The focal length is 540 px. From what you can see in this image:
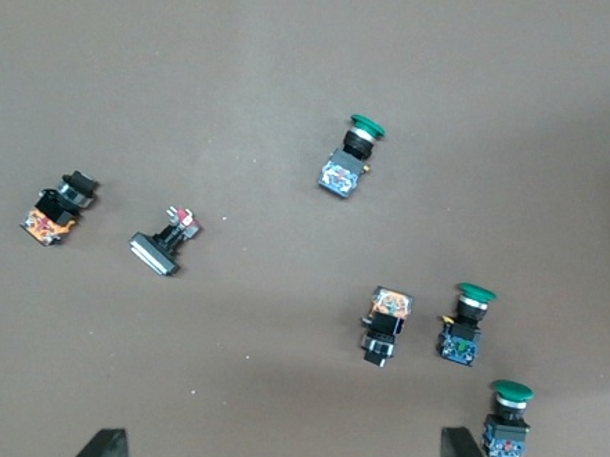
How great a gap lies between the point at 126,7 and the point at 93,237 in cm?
23.4

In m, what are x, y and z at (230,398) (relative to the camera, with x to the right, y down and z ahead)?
(-0.078, 0.176, 0.551)

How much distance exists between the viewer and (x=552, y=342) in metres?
0.547

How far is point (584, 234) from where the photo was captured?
546 millimetres

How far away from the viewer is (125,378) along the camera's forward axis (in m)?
0.552

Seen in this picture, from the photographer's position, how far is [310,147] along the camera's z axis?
54.9cm

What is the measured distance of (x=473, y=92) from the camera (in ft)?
1.792

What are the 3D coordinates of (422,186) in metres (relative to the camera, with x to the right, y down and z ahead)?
(0.120, -0.043, 0.547)

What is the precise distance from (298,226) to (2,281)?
1.015 feet

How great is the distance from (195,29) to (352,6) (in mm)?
159

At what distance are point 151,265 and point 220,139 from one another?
144 millimetres

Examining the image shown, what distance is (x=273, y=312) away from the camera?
21.64 inches

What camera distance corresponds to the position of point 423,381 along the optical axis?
0.549m

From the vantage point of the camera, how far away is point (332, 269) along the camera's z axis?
1.801ft

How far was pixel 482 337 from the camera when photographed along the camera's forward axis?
0.548 meters

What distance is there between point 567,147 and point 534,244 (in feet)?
0.345

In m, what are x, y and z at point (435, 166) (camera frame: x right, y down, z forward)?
(0.133, -0.062, 0.547)

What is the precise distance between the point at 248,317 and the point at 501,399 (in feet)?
0.890
